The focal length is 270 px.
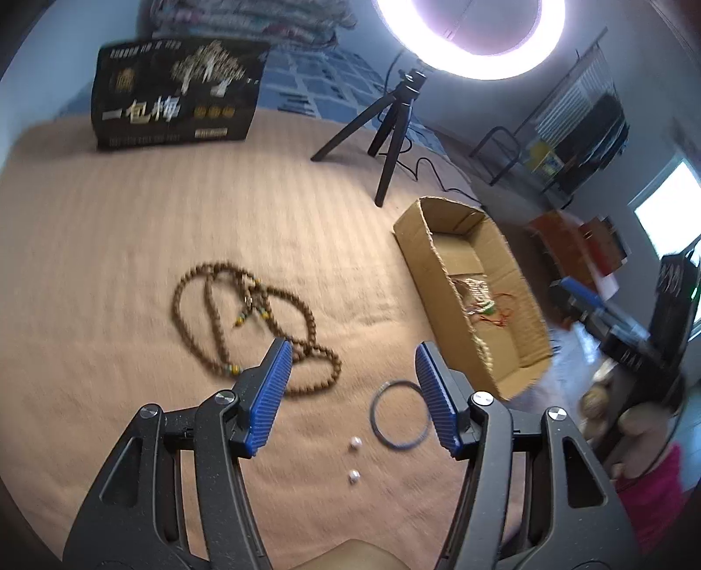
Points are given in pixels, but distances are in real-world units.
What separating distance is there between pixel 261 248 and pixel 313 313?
84 mm

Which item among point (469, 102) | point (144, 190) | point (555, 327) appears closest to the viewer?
point (144, 190)

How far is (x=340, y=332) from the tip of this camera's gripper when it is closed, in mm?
123

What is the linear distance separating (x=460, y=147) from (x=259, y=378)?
2158mm

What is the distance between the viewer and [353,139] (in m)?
0.460

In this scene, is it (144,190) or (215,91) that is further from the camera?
(215,91)

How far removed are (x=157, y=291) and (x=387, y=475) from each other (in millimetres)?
261

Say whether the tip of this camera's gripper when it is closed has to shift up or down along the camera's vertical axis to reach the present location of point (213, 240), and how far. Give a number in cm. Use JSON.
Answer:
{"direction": "up", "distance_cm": 7.0}

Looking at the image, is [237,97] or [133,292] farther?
[237,97]

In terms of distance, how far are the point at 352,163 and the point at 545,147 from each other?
2.070 meters

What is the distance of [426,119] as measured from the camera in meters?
1.678

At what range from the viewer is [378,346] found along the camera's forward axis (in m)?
0.260

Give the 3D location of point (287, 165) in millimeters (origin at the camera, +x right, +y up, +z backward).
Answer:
(-89, 153, -344)

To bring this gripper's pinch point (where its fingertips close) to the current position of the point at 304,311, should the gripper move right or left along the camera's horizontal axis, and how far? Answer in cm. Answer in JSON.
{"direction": "left", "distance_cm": 4.3}

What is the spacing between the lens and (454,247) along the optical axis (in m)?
0.398

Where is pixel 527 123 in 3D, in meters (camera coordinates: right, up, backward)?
(1.223, 1.064, -1.355)

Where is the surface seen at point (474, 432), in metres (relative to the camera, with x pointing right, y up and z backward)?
(0.035, -0.045, -0.062)

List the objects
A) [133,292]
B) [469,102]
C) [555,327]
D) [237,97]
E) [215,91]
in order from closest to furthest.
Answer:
[133,292] → [215,91] → [237,97] → [555,327] → [469,102]

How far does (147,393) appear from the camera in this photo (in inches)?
5.84

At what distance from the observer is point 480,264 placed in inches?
15.90

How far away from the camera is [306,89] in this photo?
55.0 cm

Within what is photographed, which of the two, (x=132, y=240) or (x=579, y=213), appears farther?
(x=579, y=213)

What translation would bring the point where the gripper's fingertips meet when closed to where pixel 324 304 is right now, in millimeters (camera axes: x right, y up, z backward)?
(-26, 8, -130)

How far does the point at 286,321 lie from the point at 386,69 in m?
1.679

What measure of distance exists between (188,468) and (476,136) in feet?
8.039

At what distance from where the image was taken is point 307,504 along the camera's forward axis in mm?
156

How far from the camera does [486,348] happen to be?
1.035 feet
